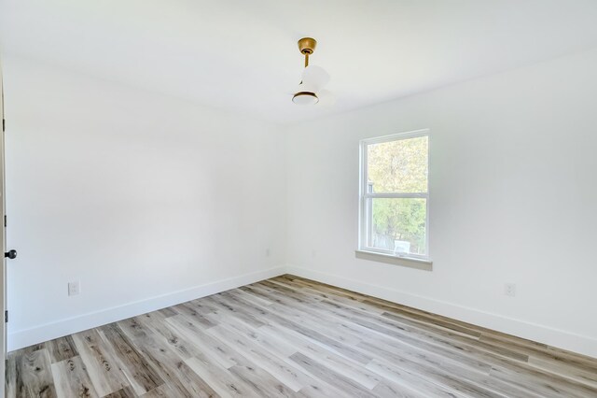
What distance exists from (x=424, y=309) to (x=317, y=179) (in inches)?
83.3

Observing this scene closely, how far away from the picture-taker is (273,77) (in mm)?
2740

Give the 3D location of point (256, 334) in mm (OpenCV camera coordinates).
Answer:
(-374, 1223, 2621)

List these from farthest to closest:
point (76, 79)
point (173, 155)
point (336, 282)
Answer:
point (336, 282), point (173, 155), point (76, 79)

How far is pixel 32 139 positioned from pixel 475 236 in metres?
4.05

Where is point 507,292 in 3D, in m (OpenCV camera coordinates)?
(1.90, 0.85, 2.63)

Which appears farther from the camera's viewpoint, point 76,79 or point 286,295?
point 286,295

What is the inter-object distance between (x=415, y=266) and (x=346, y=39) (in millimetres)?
2391

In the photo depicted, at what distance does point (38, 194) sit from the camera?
2453mm

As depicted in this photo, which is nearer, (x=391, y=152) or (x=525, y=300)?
(x=525, y=300)

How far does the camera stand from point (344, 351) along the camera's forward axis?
2.35 metres

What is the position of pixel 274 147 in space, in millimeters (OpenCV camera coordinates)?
(-364, -793, 4457)

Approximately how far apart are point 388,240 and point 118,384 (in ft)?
9.42

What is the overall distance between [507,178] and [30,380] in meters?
4.01

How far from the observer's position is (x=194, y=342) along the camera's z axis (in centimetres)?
247

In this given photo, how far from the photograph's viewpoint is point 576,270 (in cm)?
232

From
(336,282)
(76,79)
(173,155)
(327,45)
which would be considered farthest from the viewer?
(336,282)

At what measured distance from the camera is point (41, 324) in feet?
8.05

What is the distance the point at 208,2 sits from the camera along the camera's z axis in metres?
1.73

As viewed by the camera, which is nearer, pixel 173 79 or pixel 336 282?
pixel 173 79

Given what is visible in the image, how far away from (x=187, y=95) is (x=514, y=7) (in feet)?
9.63

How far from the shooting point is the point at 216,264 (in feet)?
12.2

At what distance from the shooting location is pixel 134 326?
2.76m
